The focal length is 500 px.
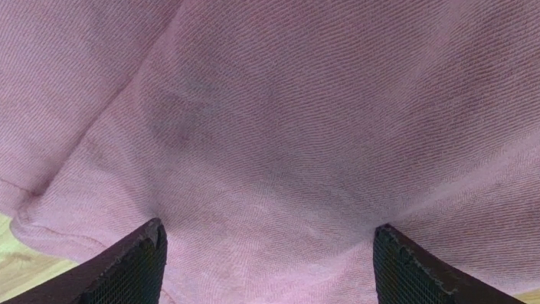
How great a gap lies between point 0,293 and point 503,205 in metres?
0.29

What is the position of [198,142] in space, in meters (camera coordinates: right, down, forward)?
(-0.018, -0.002, 0.129)

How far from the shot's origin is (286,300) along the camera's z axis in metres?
0.18

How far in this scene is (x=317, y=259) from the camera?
156 millimetres

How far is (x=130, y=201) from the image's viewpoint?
15.5cm

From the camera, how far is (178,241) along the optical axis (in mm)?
165

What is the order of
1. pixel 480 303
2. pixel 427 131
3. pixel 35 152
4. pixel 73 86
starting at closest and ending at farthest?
pixel 480 303
pixel 427 131
pixel 73 86
pixel 35 152

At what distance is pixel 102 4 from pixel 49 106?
44 millimetres

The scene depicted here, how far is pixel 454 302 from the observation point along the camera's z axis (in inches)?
3.35

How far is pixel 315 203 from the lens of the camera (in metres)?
0.14

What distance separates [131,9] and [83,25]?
1.5 cm

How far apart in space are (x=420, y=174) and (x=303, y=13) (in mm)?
49

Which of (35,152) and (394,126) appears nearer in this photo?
(394,126)

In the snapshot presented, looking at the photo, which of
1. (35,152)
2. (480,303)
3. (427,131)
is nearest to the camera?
(480,303)

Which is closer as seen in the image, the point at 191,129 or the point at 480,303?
the point at 480,303

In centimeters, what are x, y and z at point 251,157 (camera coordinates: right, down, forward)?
(-0.5, 0.1, 12.8)

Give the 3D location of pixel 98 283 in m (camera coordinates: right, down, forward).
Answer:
(-0.032, 0.025, 0.093)

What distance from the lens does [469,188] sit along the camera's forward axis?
119mm

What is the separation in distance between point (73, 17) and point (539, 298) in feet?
0.51

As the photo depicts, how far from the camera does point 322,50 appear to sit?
0.10m

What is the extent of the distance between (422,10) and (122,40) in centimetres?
6.7

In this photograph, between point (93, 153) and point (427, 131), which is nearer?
point (427, 131)

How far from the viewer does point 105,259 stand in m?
0.11
